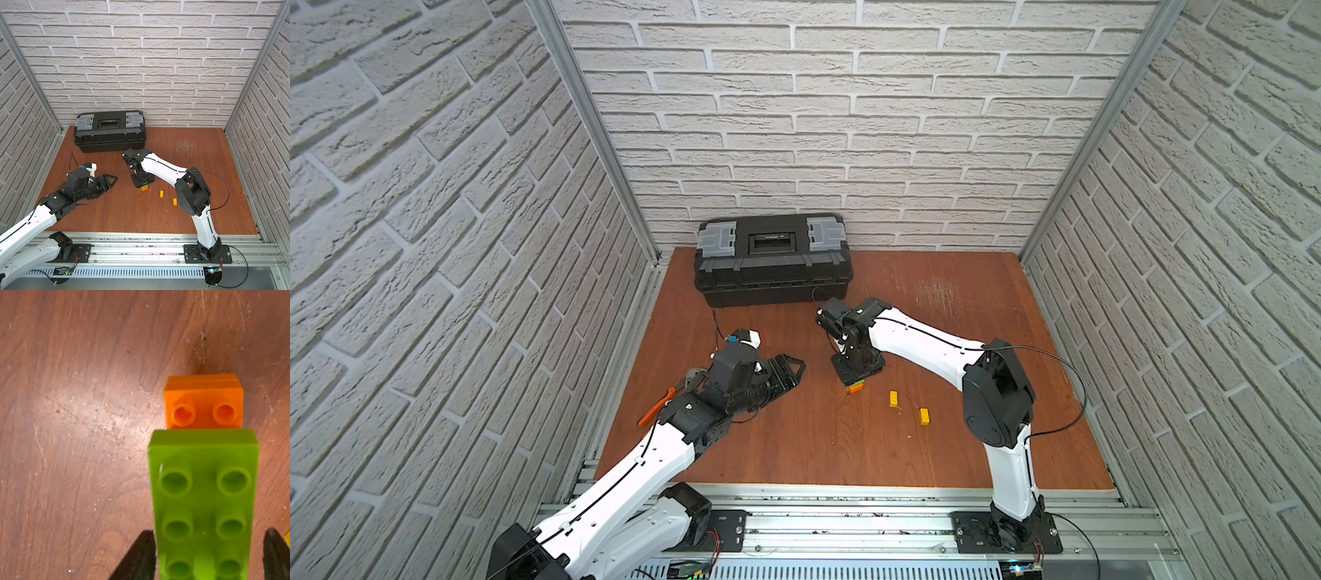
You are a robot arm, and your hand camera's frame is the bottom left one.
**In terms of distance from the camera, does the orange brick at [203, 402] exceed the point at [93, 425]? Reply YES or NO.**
NO

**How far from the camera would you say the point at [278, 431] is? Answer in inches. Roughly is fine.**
5 in from the camera.

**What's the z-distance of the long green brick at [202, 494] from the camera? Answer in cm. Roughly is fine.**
I'd estimate 8 cm.

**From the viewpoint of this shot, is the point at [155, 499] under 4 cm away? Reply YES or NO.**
NO

